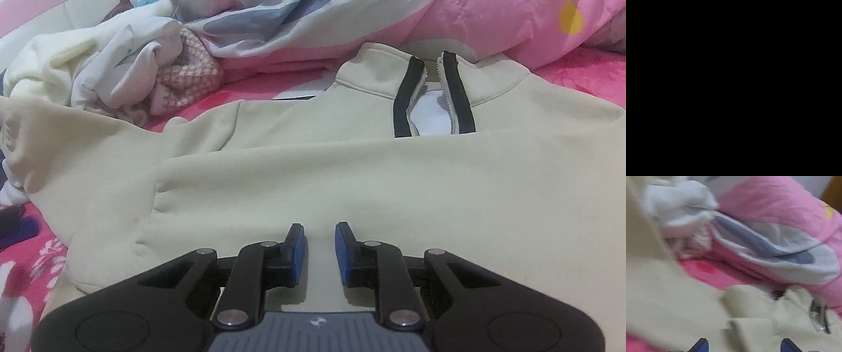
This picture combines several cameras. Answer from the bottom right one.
Operator: Of the two, the rolled pink quilt at (784, 215) and point (772, 351), which one is farther back? Reply in plain English.
Robot: The rolled pink quilt at (784, 215) is the more distant one.
Operator: Of the two, point (724, 346) and point (785, 178), which one is farther back? Reply in plain English.
Robot: Point (785, 178) is the more distant one.
Operator: Of the two, point (816, 193) and point (635, 308), which one is farther back? Reply in plain English.
Robot: Point (816, 193) is the more distant one.
Operator: Of the two, point (757, 226) and point (755, 302), which one is farther back? Reply in plain English.
Robot: Point (757, 226) is the more distant one.
Operator: In the actual world, the rolled pink quilt at (784, 215) is how far from point (772, 351)? Round it. Reply in plain English.
Robot: ~31 cm
Operator: What's the straight distance from point (757, 226) over to point (724, 346)? Round it. Reply in plain English.
Robot: Looks like 31 cm.
Operator: Distance between point (785, 178) and point (755, 302) please
Round it. Reply in plain English.
Robot: About 33 cm, straight-line.
